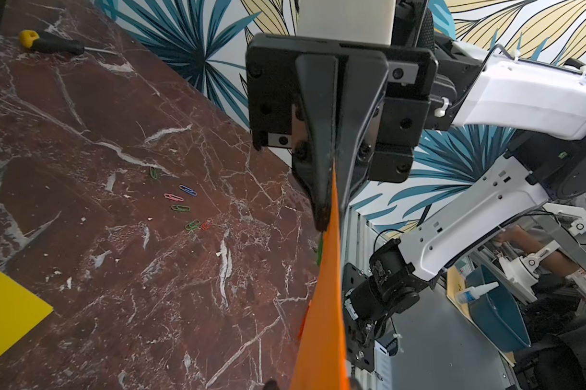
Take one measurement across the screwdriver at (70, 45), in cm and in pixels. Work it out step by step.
Actual size ≈ 15.6 cm
Edge pixels: (19, 38), (115, 52)
Size in pixels = sqrt((115 - 19)^2 + (52 - 38)^2) = 97 px
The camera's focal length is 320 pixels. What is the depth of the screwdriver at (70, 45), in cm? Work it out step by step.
Distance = focal length * actual size / size in pixels = 320 * 15.6 / 97 = 51.5 cm
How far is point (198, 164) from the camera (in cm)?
56.1
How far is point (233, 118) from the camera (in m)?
0.776
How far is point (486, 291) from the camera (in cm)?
86.1
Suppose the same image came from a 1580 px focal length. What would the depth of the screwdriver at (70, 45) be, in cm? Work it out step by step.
Distance = focal length * actual size / size in pixels = 1580 * 15.6 / 97 = 254.1 cm
